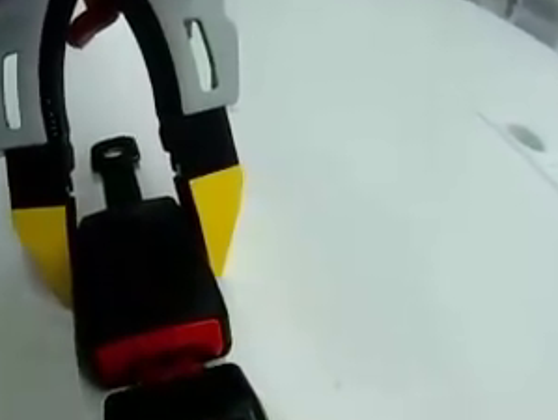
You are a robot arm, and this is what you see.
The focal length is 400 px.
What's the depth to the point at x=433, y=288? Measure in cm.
17.6 centimetres
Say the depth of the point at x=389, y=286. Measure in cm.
17.4 centimetres
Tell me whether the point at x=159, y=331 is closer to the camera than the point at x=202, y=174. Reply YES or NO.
YES
